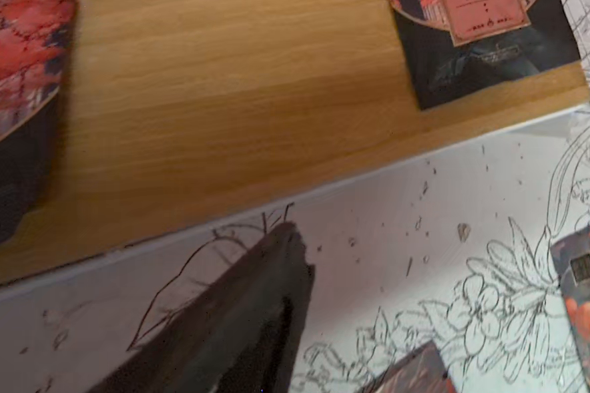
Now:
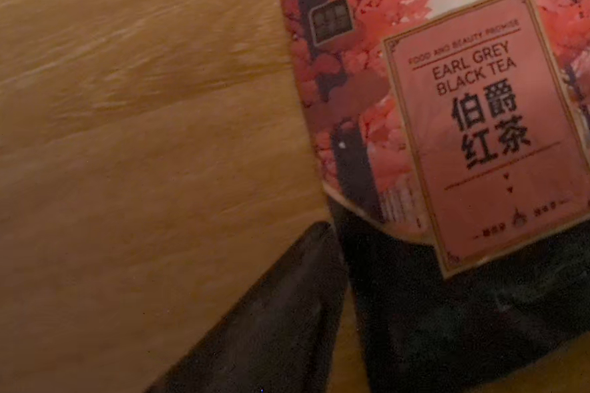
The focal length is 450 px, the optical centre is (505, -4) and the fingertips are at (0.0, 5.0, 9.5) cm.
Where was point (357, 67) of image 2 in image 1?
out of view
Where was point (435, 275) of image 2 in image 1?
[450, 44]
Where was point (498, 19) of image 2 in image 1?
out of view
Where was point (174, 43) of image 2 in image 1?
out of view
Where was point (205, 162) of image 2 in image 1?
out of view
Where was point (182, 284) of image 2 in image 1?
[315, 25]
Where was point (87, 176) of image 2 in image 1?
out of view
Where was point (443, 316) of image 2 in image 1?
[453, 63]
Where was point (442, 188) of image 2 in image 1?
[454, 7]
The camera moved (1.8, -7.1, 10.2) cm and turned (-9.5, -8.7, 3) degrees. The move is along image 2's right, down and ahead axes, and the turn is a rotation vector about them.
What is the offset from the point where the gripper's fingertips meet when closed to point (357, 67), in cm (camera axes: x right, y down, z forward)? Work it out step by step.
Match in image 1: out of view, so can't triangulate
Depth by eye ≈ 10.9 cm
Right of the camera = (x − centre x) × depth / focal length = (357 − 505) × 10.9 / 450 = -3.6 cm
Down from the camera = (y − centre y) × depth / focal length = (67 − (-4)) × 10.9 / 450 = 1.7 cm
From the fingertips = (right, down, depth) − fingertips = (-3.6, 1.7, 10.9) − (0.0, 5.0, 9.5) = (-3.6, -3.3, 1.4) cm
If I closed now, would that point be between the fingertips? no
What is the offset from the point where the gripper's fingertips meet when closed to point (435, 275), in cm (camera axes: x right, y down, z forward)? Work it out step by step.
Match in image 1: (450, 44)
Lens distortion: small
Corrected for the turn = (450, 44) rotated by (9.5, 8.7, -3) degrees = (519, -30)
Disparity in y = -30 − 275 = -305 px
Pixels from centre = -30 − (-4) = -26 px
Depth = (focal length × move down − pixels from centre × move ahead) / disparity = (450 × (-7.1) − (-26) × 10.2) / (-305) = (-3195 − (-265.2)) / (-305) = -2929.8 / (-305) = 9.6 cm
Right of the camera ≈ -1.5 cm
Down from the camera ≈ 5.6 cm
From the fingertips = (right, down, depth) − fingertips = (-1.5, 5.6, 9.6) − (0.0, 5.0, 9.5) = (-1.5, 0.6, 0.1) cm
If I closed now, would that point be between the fingertips? yes
